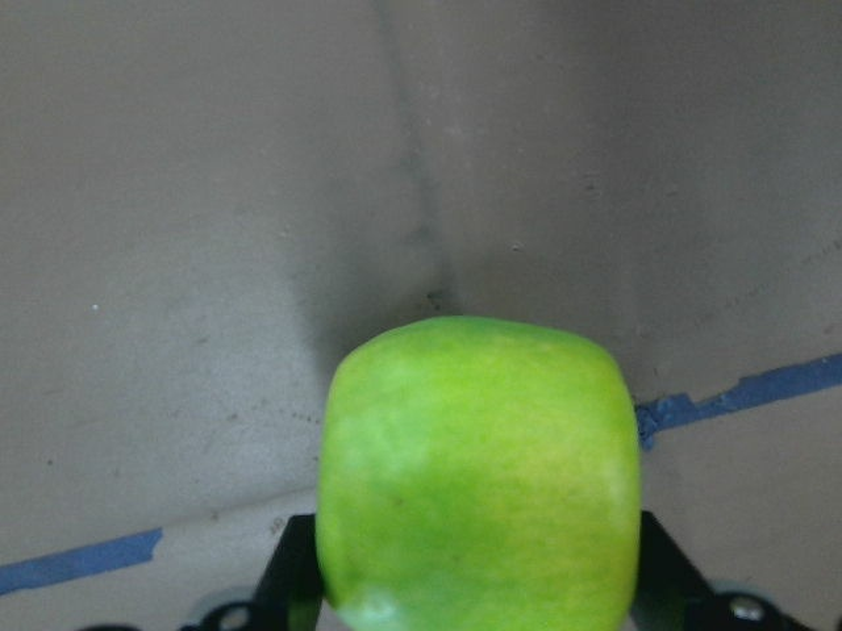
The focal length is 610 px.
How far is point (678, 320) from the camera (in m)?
0.180
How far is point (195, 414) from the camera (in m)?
0.181
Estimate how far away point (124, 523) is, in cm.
18.8
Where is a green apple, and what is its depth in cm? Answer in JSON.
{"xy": [480, 472], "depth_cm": 11.4}
